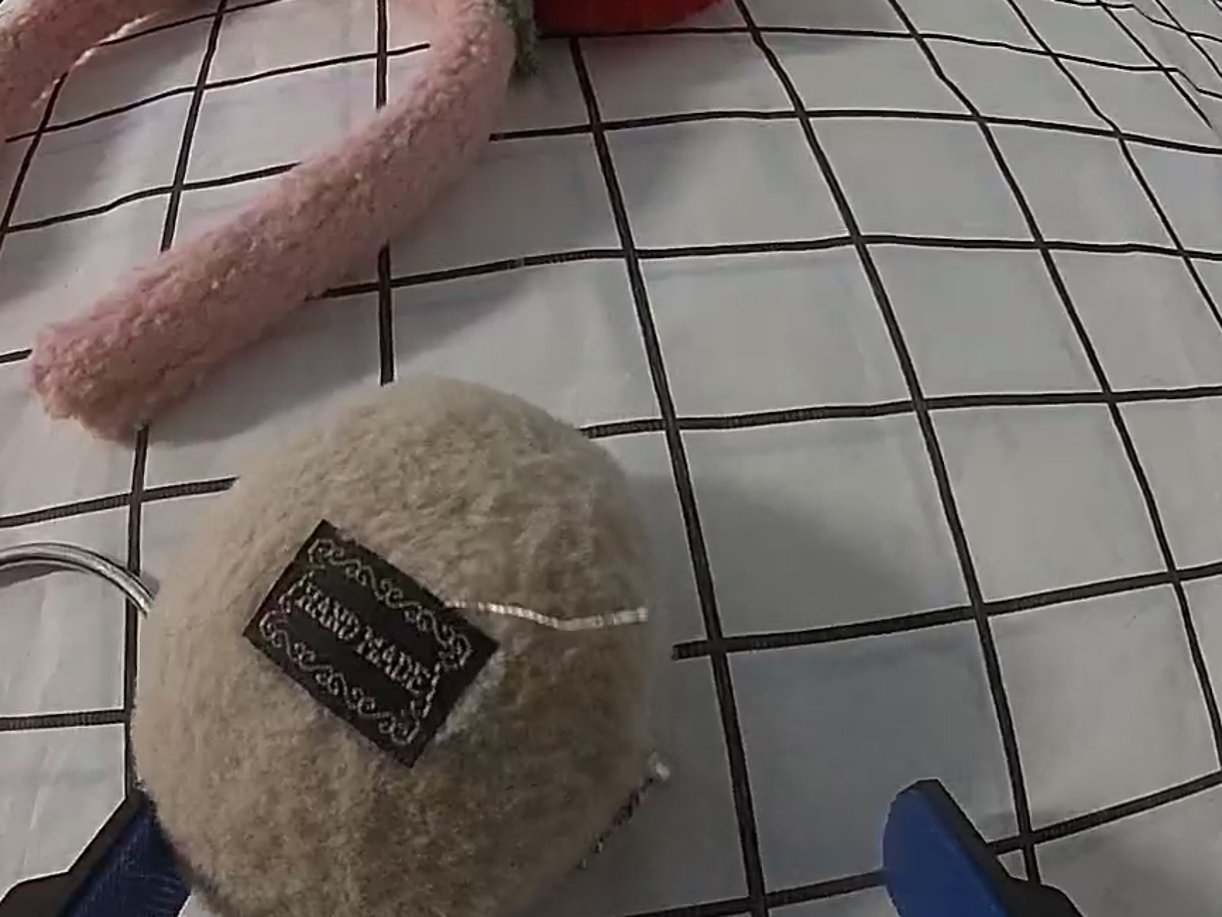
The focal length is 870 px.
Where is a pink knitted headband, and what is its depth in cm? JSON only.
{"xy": [251, 146], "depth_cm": 17.4}
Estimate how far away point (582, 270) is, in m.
0.158
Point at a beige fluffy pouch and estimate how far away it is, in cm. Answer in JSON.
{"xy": [392, 669], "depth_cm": 8.9}
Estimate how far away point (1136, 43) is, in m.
0.194
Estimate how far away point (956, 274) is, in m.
0.157
